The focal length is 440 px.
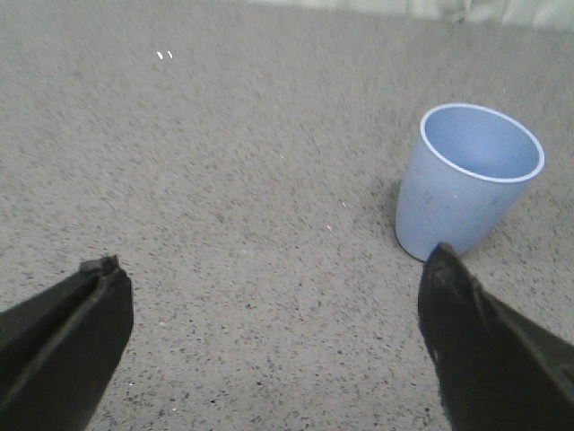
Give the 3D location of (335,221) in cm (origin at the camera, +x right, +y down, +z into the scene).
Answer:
(4.1, 2.2, 37.0)

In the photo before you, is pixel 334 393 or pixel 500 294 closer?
pixel 334 393

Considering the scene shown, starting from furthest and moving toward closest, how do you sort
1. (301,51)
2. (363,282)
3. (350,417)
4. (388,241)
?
(301,51), (388,241), (363,282), (350,417)

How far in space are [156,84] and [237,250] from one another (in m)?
0.243

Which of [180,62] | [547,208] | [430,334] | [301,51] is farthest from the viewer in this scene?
[301,51]

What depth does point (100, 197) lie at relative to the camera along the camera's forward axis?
365 mm

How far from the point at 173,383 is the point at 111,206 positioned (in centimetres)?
15.7

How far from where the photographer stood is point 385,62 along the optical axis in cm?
56.9

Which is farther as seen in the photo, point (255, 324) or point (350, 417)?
point (255, 324)

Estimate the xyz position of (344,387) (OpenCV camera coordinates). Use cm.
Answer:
(3.5, 11.9, 27.5)

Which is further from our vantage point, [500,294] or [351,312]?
[500,294]

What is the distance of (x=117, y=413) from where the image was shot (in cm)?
25.3

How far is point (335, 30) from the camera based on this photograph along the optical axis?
62.0 cm

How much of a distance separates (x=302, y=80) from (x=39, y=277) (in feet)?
1.125

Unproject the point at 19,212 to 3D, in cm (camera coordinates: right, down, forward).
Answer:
(-21.0, 1.3, 34.7)

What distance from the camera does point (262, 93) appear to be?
1.613 ft

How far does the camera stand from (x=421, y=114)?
0.493 meters

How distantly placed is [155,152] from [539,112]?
0.433m

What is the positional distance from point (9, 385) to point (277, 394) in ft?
0.748

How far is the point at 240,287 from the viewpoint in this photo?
1.041 ft

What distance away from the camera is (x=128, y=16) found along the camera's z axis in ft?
1.932

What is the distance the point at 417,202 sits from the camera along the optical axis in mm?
306

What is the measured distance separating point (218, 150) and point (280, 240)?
12.0 centimetres
